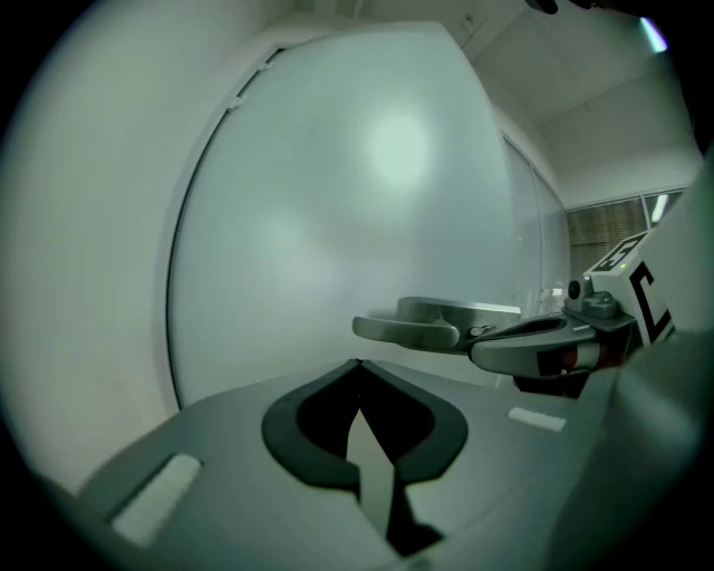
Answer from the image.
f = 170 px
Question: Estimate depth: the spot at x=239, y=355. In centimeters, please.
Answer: 45.5 centimeters.

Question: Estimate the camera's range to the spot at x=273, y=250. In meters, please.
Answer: 0.478 meters.

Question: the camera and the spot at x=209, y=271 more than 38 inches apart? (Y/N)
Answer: N.

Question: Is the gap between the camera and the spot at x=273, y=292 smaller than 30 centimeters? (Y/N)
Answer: N.

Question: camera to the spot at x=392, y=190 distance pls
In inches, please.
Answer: 22.3 inches.

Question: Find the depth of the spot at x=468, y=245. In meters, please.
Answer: 0.660 meters.

